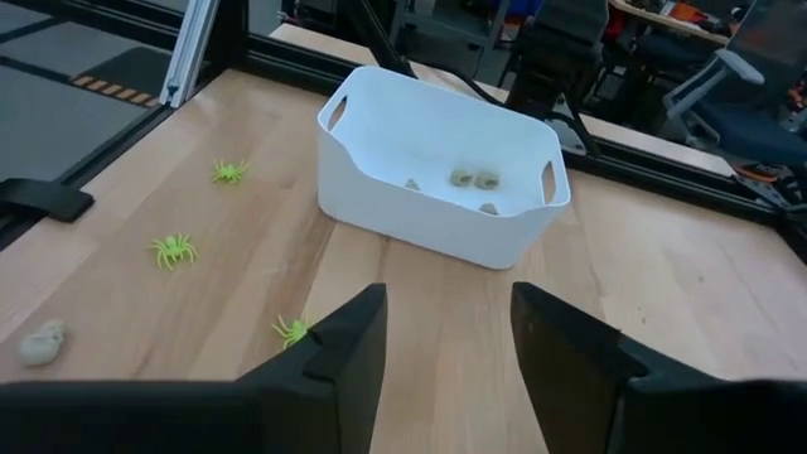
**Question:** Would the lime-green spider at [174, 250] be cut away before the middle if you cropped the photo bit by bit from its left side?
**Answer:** yes

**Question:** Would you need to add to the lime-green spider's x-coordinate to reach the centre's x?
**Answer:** yes

